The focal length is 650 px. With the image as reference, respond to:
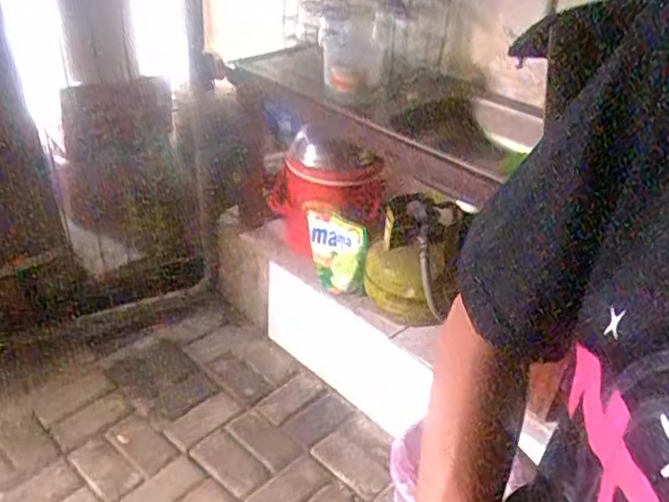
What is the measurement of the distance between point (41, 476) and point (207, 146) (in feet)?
3.24

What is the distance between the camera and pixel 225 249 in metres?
1.97

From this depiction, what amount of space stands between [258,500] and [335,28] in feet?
3.82

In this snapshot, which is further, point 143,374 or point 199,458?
point 143,374

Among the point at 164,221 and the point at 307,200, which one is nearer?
the point at 307,200

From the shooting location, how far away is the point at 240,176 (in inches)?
86.96

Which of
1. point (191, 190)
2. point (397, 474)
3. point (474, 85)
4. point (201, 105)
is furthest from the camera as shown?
point (191, 190)

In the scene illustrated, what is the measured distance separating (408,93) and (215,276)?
2.747 ft

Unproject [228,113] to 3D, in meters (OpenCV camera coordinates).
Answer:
(-0.310, -0.402, 1.910)

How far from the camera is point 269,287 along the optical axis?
1959 millimetres

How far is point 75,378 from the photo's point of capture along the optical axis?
1.86 metres

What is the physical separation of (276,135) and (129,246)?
592 millimetres

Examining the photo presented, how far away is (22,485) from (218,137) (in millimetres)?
1040

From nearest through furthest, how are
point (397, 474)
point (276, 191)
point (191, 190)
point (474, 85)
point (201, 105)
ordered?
point (397, 474), point (474, 85), point (201, 105), point (276, 191), point (191, 190)

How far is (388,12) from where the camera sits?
1.74 meters

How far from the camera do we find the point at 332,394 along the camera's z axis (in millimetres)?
1849

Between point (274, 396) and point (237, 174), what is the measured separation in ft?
2.49

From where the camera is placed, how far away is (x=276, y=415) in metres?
1.81

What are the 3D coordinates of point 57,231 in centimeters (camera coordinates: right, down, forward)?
(-88.4, -6.2, 207.4)

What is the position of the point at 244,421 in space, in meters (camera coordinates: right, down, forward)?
(-0.247, 0.467, 1.783)

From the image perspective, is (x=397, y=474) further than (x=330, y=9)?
No

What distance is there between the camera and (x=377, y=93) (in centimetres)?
165.2

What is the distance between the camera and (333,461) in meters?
1.69
